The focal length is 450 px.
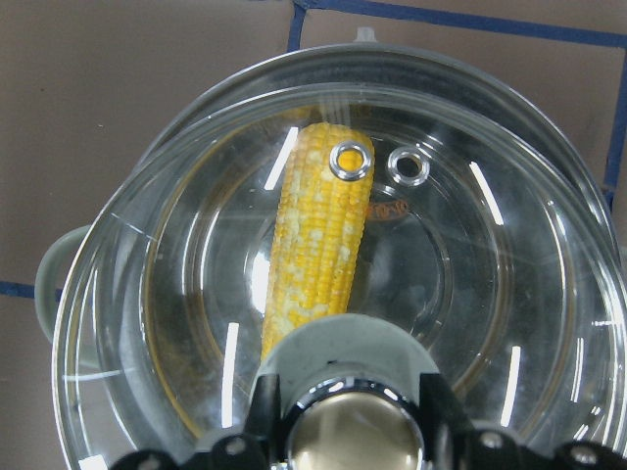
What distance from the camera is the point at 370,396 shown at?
134mm

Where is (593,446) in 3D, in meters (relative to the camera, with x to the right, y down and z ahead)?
(0.062, 0.049, 0.102)

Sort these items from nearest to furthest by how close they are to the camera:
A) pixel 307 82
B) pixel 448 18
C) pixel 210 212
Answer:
pixel 307 82 < pixel 210 212 < pixel 448 18

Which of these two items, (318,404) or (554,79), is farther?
(554,79)

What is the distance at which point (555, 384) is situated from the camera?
0.22m

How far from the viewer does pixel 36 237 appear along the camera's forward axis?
13.37 inches

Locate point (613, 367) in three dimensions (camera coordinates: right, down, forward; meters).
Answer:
(0.130, 0.060, 0.198)

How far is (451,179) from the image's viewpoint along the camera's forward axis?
24.2 centimetres

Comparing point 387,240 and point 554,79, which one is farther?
point 554,79

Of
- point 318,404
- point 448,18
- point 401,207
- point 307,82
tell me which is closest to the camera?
point 318,404

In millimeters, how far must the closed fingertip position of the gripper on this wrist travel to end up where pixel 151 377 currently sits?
111

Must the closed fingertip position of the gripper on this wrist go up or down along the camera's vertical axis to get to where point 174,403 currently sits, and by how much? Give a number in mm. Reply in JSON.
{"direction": "down", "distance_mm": 26}

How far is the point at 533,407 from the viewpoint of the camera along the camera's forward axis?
22.3cm

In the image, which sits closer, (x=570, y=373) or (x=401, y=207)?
(x=570, y=373)

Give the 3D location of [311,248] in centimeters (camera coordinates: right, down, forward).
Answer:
(-0.4, 0.9, 23.7)

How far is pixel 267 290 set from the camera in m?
0.25

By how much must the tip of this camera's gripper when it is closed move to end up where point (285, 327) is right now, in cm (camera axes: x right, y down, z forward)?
(-2.9, -0.9, 8.3)

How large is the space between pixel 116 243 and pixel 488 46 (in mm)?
280

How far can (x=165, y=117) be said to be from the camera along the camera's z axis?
0.33 metres

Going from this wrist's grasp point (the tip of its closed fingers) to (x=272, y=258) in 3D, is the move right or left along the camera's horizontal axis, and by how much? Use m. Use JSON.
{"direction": "left", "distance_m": 0.036}

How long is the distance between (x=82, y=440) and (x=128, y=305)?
59mm

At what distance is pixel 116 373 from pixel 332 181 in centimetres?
13.7

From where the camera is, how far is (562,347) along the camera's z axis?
0.22m

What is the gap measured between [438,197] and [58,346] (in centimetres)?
19.9

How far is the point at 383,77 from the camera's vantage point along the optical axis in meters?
0.20

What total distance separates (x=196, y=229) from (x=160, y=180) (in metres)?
0.04

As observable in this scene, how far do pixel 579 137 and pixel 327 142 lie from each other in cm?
20.9
